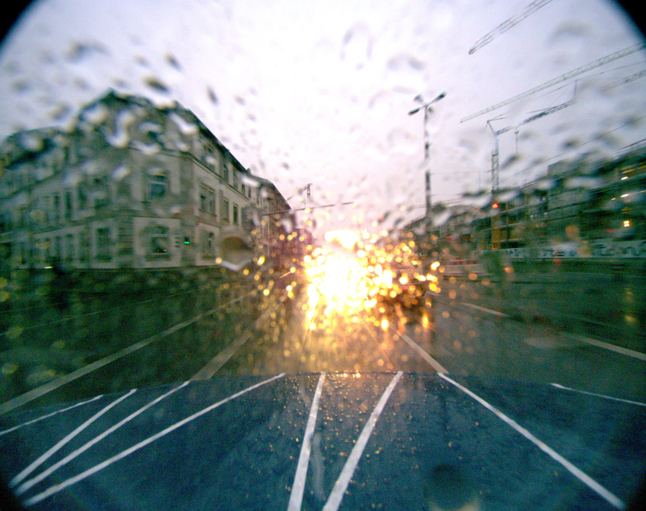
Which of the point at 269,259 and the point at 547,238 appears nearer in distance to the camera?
the point at 269,259

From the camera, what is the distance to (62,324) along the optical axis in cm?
635

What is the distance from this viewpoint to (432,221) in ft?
51.6

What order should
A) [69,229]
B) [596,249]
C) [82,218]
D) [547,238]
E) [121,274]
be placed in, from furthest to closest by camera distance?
1. [547,238]
2. [596,249]
3. [69,229]
4. [82,218]
5. [121,274]

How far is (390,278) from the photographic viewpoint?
8.35 metres

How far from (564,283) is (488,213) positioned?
73031 mm

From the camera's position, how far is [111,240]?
1529cm

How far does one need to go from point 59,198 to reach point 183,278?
1490 cm

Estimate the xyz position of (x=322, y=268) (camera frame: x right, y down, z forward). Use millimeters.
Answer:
(-109, 751, 16717)

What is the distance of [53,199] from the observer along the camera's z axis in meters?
20.4

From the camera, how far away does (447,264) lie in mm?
14638

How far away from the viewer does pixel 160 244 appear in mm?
15767

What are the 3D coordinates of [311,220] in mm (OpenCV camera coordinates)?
(-4362, -12316, 75642)

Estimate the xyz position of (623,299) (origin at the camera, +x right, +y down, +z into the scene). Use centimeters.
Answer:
(1458, 199, 1105)

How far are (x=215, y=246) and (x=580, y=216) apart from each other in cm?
5991

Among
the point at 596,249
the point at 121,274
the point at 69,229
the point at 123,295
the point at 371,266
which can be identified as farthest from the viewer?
the point at 596,249

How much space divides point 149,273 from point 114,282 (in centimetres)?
223

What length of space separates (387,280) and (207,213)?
53.9ft

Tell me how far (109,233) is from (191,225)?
18.1 ft

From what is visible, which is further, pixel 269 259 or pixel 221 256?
pixel 269 259

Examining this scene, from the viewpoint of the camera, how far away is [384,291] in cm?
838

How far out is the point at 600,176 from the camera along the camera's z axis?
37.8 m

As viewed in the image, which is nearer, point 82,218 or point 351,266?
point 82,218
